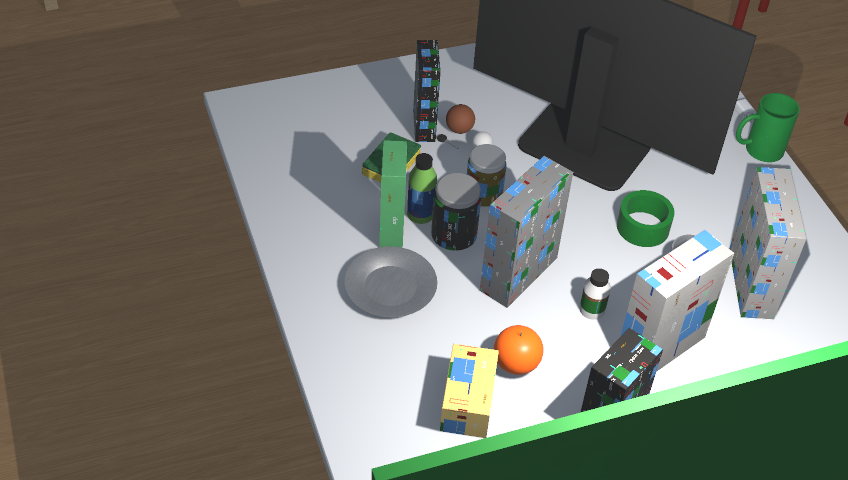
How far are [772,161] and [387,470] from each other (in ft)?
4.047

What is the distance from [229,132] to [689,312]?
0.947 m

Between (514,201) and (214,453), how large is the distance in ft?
3.580

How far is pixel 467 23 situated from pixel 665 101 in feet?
5.418

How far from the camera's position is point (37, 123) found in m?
3.415

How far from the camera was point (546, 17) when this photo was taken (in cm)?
225.4

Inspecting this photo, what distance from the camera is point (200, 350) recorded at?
9.595ft

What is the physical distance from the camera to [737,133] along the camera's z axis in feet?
7.781

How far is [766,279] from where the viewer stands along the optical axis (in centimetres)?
206.4

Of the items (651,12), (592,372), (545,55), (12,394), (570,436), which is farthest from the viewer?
(12,394)

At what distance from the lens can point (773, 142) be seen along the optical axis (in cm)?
236.4

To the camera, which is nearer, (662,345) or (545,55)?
(662,345)

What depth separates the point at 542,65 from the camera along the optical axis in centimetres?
233.3

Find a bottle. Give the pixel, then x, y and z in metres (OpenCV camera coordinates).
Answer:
(421, 189), at (-0.004, -0.088, 2.187)

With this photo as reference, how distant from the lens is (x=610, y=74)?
88.29 inches

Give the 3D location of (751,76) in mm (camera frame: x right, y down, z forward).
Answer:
(966, -482, 3688)

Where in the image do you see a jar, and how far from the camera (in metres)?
(456,211), 2.134 metres

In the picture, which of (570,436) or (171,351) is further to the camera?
(171,351)

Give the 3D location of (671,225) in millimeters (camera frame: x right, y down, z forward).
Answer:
(444, -26, 2242)
